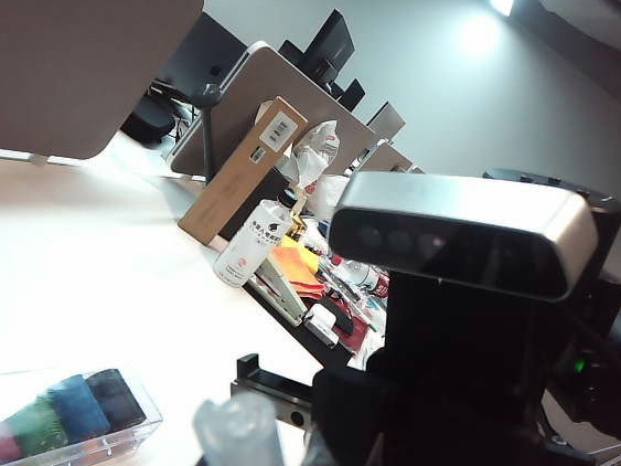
Checking: how far is the surface at (x=104, y=251) from the surface at (x=620, y=18), in centimeters?
Around 304.1 cm.

Checking: how far is the surface at (x=439, y=400) from the surface at (x=485, y=35), in centimeters?
Around 397.4 cm.

Checking: how far is the surface at (x=182, y=203) from the surface at (x=584, y=119), in centimeters?
Around 351.2 cm.

